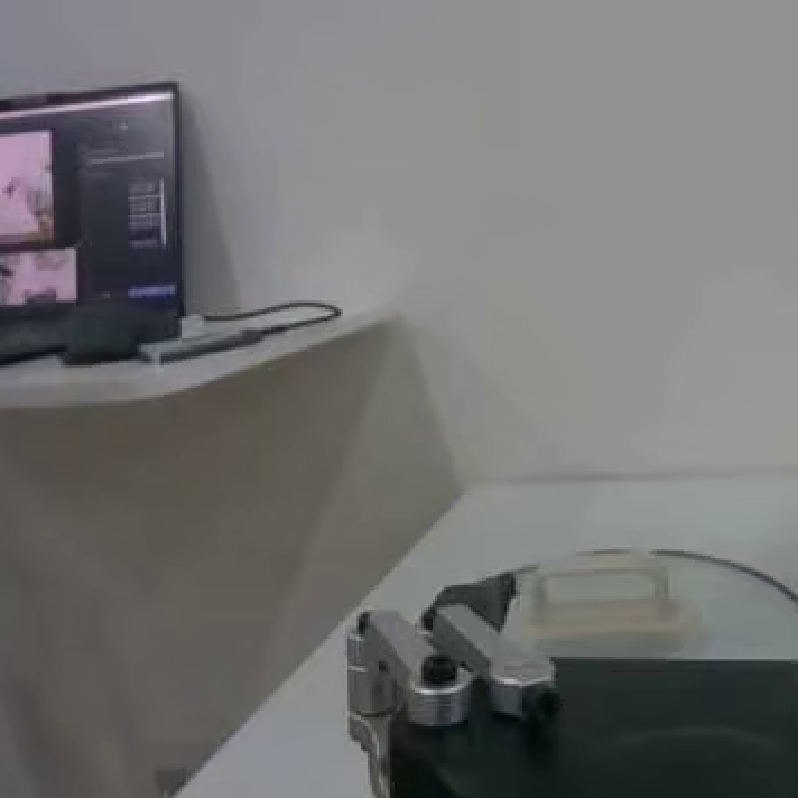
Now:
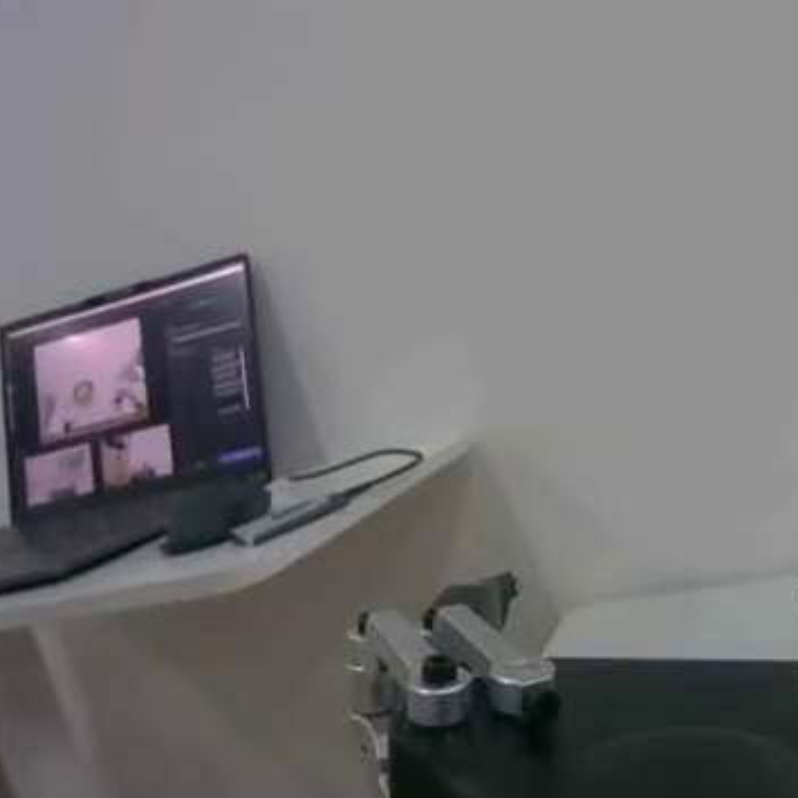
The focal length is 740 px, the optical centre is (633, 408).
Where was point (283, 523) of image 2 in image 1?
[193, 346]
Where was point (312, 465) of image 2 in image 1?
[227, 308]
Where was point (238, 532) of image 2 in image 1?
[145, 349]
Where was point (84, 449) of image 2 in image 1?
out of view
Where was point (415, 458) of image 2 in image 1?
[334, 312]
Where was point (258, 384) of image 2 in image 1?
[177, 221]
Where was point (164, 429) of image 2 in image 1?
[70, 253]
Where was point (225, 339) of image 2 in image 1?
[145, 169]
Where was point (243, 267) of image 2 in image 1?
[171, 96]
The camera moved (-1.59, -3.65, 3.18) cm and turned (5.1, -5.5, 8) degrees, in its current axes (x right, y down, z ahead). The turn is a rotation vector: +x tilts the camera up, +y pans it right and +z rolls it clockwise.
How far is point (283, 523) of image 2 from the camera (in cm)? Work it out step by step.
Same point in image 1: (193, 346)
Lens distortion: small
With the camera's turn undone = (193, 346) rotated by (-5.1, 5.5, -8) degrees = (284, 467)
Parallax in y = 467 - 523 = -56 px
Pixels from centre = 467 - 408 = 59 px
Depth = (focal length × move down - pixels from centre × move ahead) / parallax = (740 × (-3.65) - 59 × 3.18) / (-56) = (-2701 - 187.62) / (-56) = -2888.62 / (-56) = 51.6 cm
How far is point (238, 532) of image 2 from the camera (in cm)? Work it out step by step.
Same point in image 1: (145, 349)
Lens distortion: small
With the camera's turn undone = (145, 349) rotated by (-5.1, 5.5, -8) degrees = (242, 476)
Parallax in y = 476 - 532 = -56 px
Pixels from centre = 476 - 408 = 68 px
Depth = (focal length × move down - pixels from centre × move ahead) / parallax = (740 × (-3.65) - 68 × 3.18) / (-56) = (-2701 - 216.24) / (-56) = -2917.24 / (-56) = 52.1 cm
